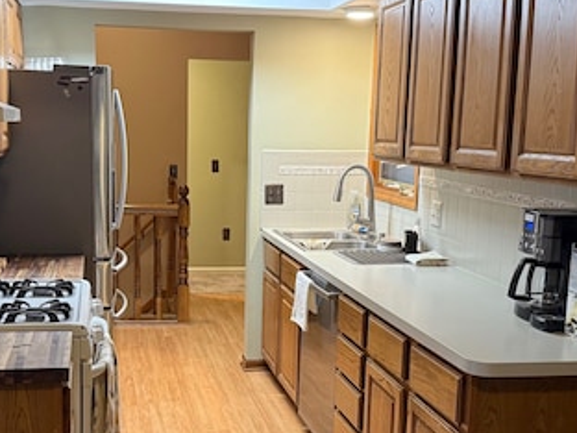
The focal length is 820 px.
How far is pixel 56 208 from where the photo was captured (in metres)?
3.74

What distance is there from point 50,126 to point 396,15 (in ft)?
5.32

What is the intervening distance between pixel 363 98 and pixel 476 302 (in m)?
2.31

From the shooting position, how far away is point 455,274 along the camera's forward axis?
3547 millimetres

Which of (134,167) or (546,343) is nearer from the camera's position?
(546,343)

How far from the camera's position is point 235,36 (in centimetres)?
721

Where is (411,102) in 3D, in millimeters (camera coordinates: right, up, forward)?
(509, 470, 3507)

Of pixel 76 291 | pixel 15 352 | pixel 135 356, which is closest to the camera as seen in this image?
pixel 15 352

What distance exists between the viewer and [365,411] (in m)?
3.09

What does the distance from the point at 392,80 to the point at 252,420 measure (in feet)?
6.06

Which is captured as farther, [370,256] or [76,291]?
[370,256]

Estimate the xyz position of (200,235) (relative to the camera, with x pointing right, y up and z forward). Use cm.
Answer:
(-87, -19, 804)

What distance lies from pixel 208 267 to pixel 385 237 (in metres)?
3.82

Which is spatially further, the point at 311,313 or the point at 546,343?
the point at 311,313

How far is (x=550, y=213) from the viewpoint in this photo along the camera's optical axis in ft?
8.76

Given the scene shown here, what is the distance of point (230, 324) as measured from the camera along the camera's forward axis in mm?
6200

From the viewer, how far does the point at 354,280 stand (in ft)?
10.8

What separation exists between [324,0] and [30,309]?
2773mm

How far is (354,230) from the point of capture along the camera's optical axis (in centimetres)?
474

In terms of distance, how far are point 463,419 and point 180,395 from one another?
8.38 ft

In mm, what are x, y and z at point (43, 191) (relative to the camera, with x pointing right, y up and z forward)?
(-1127, 114, 3724)

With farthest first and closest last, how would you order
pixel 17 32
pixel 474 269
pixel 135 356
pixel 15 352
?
pixel 135 356
pixel 17 32
pixel 474 269
pixel 15 352

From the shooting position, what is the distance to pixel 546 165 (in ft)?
8.25
